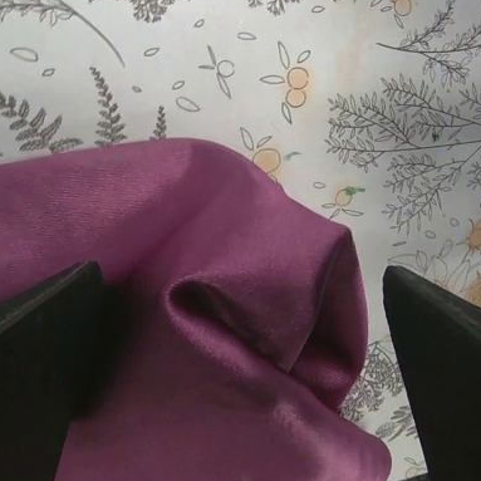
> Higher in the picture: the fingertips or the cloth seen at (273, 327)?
The fingertips.
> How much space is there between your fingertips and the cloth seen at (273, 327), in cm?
1.9 cm.
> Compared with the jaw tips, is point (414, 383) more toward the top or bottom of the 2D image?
Bottom.
